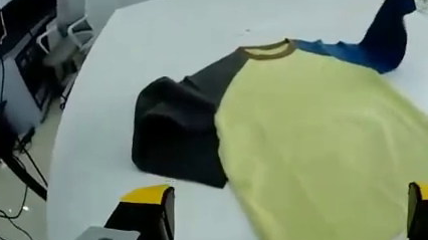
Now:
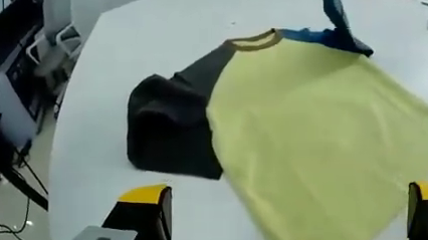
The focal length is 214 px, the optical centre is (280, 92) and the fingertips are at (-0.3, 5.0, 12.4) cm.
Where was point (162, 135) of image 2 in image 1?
[168, 139]
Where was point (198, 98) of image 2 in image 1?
[207, 105]
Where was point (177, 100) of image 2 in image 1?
[186, 105]
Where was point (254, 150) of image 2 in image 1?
[261, 161]
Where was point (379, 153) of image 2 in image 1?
[385, 170]
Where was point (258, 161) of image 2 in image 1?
[264, 172]
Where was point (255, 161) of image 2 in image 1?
[261, 172]
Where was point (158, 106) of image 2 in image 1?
[166, 110]
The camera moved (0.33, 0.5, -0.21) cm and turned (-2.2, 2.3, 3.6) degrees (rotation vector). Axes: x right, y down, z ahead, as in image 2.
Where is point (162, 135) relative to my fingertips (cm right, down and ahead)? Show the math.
Match in image 1: (168, 139)
Lens distortion: too large to triangulate
Depth ≈ 25.5 cm
Right of the camera ≈ -16.0 cm
Down from the camera ≈ 5.8 cm
Offset = (right, down, depth) - fingertips = (-16.0, 5.8, 25.5) - (-0.3, 5.0, 12.4) = (-15.7, 0.8, 13.1) cm
Between the fingers? no
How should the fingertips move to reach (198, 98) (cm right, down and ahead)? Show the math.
Match in image 1: (207, 105)
Lens distortion: small
Corrected for the turn = (207, 105) rotated by (2.2, -2.3, -3.6) degrees = (198, 102)
Parallax in y = 102 - 98 = 4 px, too small to triangulate
Depth ≈ 31.5 cm
Right of the camera ≈ -12.7 cm
Down from the camera ≈ 1.0 cm
Offset = (right, down, depth) - fingertips = (-12.7, 1.0, 31.5) - (-0.3, 5.0, 12.4) = (-12.4, -4.0, 19.1) cm
Between the fingers? no
